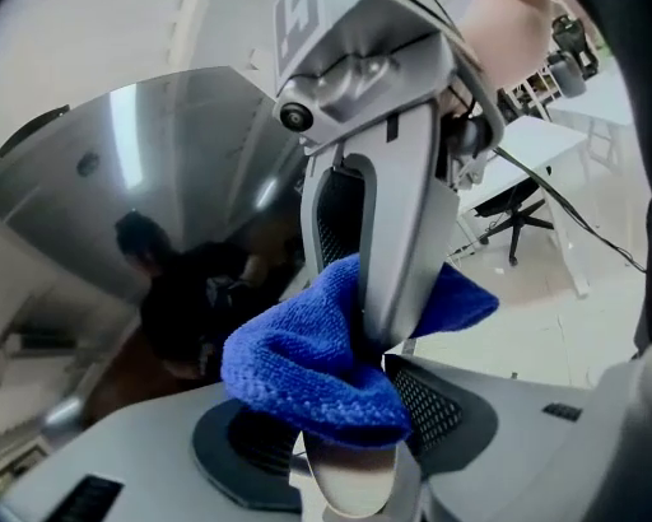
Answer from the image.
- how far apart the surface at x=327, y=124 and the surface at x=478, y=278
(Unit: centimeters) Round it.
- 151 centimeters
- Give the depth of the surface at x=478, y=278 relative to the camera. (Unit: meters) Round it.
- 1.13 meters
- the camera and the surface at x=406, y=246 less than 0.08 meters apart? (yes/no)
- yes
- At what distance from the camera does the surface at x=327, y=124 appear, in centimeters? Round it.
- 10 centimeters
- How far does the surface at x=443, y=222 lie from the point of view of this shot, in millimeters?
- 71 millimeters
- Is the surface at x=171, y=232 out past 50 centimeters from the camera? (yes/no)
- no
